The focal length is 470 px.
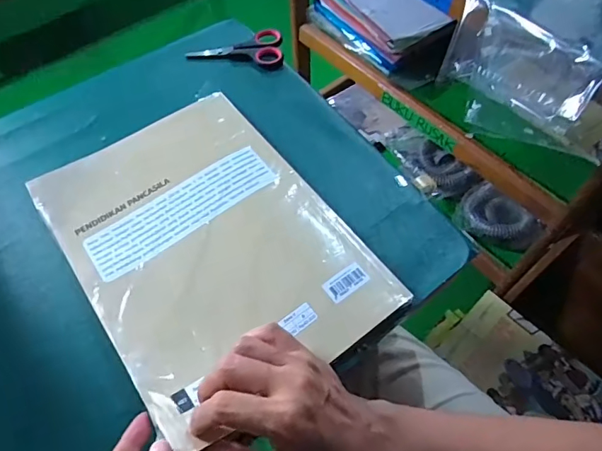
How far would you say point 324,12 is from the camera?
3.284ft

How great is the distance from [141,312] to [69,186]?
15.1cm

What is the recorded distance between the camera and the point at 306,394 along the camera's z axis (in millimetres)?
298

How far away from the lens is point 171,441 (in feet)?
1.016

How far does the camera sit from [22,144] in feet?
1.569

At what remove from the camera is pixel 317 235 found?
40.7 cm

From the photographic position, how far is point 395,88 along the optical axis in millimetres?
944

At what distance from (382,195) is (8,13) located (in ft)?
5.380

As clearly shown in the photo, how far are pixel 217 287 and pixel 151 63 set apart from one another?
0.966 ft

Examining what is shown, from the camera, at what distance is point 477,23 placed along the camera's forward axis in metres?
0.660

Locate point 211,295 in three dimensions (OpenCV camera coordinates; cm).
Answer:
(-7.3, 5.7, 38.4)

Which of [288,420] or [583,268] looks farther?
[583,268]

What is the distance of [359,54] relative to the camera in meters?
0.981

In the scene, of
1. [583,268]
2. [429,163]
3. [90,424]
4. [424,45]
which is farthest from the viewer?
[429,163]

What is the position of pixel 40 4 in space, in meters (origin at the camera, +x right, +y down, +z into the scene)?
(-0.875, -0.745, 1.566)

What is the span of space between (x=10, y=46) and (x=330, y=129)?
1.563 m

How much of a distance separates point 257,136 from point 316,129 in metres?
0.067

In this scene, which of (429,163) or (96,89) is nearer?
(96,89)

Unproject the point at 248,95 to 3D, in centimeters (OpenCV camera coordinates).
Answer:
(-5.8, -14.4, 51.4)

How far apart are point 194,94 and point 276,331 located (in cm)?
29.2

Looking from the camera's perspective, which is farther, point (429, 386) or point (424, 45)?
point (424, 45)

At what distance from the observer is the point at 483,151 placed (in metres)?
0.852

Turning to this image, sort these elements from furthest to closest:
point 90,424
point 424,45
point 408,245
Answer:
1. point 424,45
2. point 408,245
3. point 90,424
